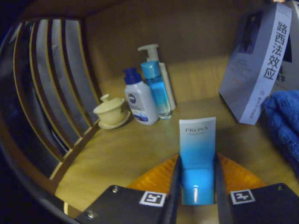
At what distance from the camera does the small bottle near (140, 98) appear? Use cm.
27.6

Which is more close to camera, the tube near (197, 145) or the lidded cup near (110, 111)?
tube

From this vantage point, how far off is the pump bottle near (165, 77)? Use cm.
29.9

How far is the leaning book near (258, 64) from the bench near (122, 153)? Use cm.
28.3

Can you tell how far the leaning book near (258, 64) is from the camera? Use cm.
14.6

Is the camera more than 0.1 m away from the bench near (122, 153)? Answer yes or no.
yes

